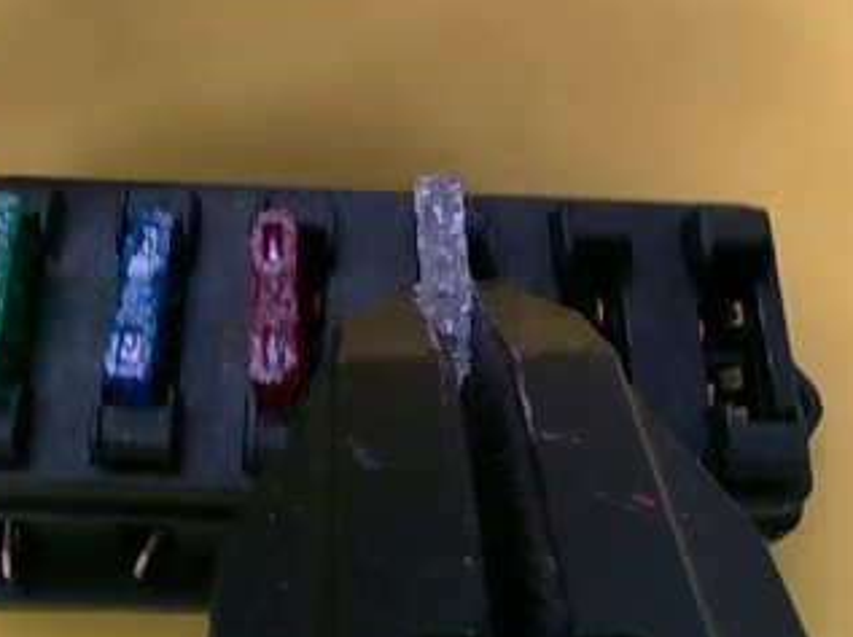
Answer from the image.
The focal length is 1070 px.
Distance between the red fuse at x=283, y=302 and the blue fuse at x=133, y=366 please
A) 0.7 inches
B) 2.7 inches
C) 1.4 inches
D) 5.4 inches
A)
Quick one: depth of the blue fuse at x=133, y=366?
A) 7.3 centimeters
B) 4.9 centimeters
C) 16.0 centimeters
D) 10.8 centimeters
D)
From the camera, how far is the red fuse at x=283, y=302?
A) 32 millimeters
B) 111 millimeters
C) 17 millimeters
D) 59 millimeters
B)
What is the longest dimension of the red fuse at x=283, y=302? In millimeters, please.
21 millimeters
